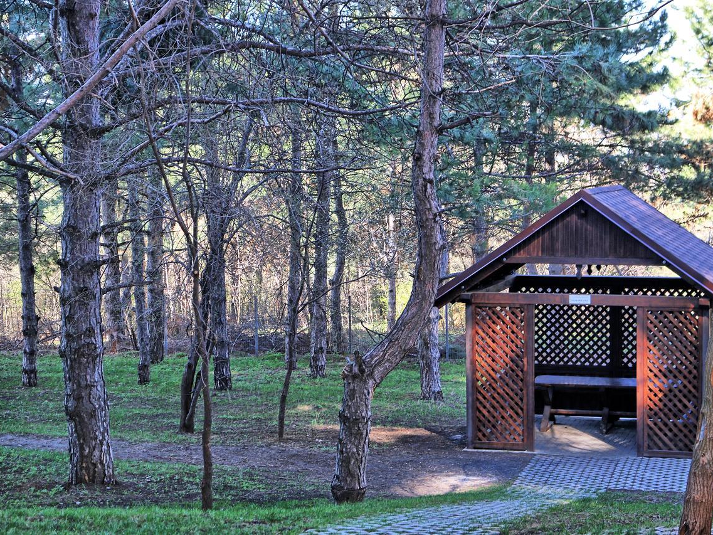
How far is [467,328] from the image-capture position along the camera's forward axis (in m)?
12.2

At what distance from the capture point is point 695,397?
1129 centimetres

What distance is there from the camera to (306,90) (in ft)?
28.0

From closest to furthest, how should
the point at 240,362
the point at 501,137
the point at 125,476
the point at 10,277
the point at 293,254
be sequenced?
the point at 125,476
the point at 293,254
the point at 501,137
the point at 240,362
the point at 10,277

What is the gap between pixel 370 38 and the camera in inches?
336

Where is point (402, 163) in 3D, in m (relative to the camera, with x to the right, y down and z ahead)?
(0.82, -1.84, 13.86)

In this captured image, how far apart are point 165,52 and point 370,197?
8.96 meters

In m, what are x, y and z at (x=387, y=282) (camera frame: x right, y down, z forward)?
(1.03, 0.50, 26.26)

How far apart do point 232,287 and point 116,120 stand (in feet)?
27.6

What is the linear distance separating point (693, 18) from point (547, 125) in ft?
23.0

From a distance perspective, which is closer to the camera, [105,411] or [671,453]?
[105,411]

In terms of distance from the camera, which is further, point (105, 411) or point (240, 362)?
point (240, 362)

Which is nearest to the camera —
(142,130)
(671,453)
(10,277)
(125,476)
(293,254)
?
(142,130)

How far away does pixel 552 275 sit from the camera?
15110mm

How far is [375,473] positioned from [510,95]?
6.32m

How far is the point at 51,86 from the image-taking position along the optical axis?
403 inches

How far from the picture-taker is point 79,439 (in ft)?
27.5

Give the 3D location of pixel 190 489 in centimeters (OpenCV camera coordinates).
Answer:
(-182, 244, 861)

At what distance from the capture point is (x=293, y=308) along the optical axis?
1207cm

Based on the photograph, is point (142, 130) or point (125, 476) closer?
point (142, 130)

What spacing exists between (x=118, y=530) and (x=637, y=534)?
3.62 meters

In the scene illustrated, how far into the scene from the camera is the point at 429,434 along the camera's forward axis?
1325cm

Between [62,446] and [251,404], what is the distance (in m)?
5.53
